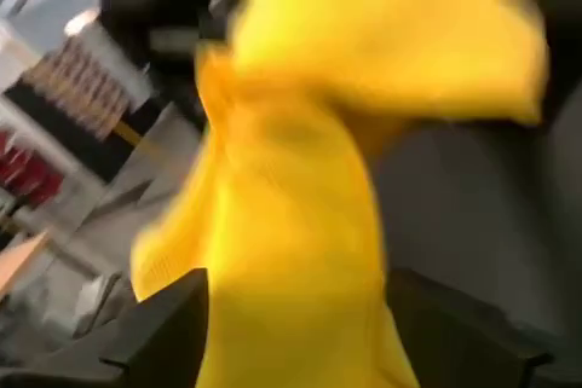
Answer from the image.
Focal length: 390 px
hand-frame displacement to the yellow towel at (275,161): Left by 0.8 cm, up by 3.1 cm, forward by 2.5 cm.
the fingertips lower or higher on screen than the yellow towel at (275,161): Lower.
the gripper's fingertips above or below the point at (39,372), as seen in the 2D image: Above.
